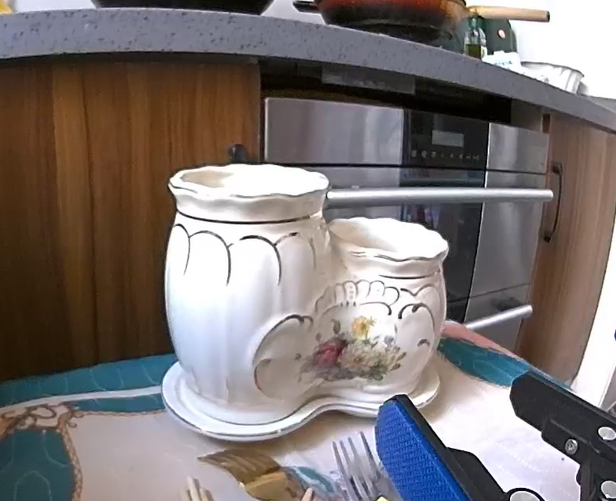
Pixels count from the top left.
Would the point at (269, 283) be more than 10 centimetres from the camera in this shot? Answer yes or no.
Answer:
yes
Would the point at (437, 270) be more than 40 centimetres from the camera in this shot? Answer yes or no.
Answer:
no
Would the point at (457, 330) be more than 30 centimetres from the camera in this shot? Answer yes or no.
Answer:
yes
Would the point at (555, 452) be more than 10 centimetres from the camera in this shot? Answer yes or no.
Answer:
yes
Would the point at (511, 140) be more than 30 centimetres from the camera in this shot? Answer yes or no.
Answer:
yes
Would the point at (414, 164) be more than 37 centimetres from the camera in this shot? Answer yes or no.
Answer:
yes
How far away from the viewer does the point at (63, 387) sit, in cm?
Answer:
27.9 centimetres
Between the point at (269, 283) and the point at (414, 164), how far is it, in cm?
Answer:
45.7 centimetres
